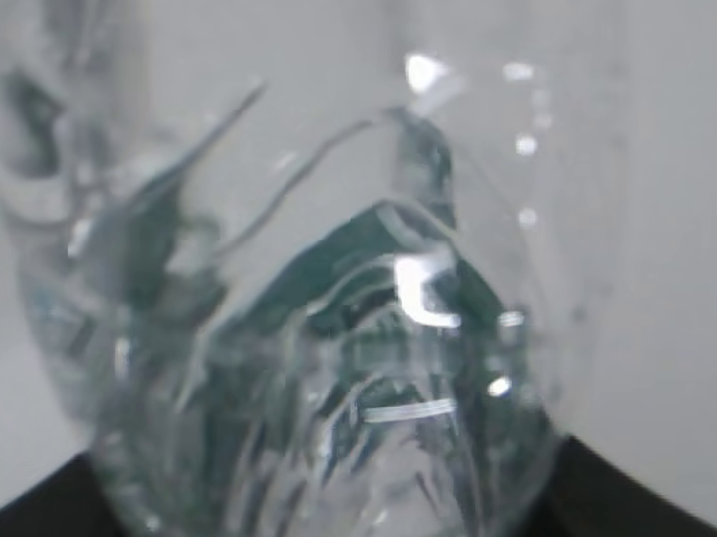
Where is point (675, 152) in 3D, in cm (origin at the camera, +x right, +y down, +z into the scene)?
(14.8, -5.5, 31.8)

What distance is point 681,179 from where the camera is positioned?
1.037 ft

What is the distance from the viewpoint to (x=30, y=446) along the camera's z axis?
0.311m

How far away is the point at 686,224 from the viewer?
31.3 centimetres

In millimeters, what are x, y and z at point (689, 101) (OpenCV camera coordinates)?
(154, -79, 317)

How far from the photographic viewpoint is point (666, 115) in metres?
0.321

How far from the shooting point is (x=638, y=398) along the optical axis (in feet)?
1.042

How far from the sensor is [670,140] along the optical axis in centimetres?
32.0

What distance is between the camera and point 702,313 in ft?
1.009

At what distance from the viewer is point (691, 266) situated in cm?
31.1

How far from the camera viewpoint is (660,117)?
0.322 metres

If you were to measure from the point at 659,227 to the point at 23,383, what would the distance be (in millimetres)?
303

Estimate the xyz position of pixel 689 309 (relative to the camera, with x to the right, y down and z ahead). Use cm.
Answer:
(14.8, 1.8, 31.0)
